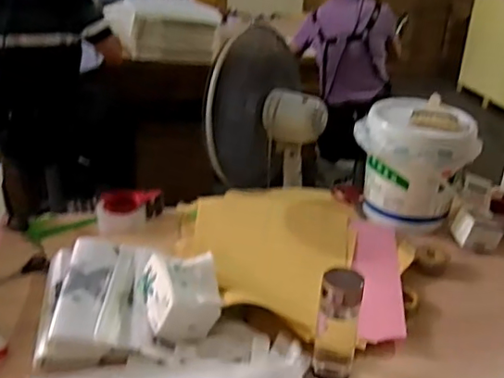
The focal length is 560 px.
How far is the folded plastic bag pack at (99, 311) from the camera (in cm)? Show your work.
Edge pixels: (90, 236), (90, 365)
Physical size ≈ 22.4 cm
Apparent size = 365 - 236 = 129 px
Distance = focal length * physical size / apparent size = 560 * 22.4 / 129 = 97.2 cm
